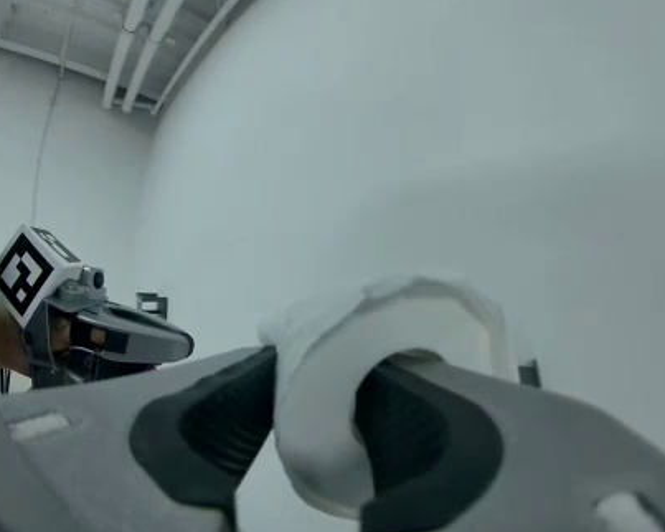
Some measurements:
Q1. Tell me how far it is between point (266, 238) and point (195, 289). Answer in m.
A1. ~0.400 metres

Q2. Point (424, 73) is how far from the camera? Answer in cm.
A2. ~31.0 centimetres

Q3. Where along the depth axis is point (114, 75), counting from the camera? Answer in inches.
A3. ~42.8 inches

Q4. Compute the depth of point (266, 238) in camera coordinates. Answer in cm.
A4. ~52.4 centimetres

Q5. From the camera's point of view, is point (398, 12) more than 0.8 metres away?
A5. no

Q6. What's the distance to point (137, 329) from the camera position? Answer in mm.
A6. ~181 millimetres

